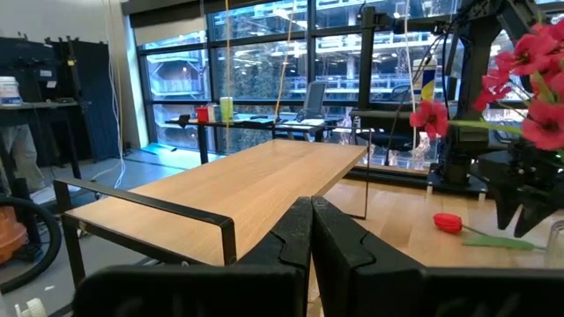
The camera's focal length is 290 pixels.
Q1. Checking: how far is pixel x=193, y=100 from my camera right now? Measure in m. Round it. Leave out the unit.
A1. 3.7

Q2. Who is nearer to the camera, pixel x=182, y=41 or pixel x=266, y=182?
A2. pixel x=266, y=182

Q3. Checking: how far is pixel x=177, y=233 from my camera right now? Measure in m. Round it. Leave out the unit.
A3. 0.2

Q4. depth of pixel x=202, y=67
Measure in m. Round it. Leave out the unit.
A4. 3.6

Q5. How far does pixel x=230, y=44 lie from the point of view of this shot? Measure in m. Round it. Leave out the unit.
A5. 3.5

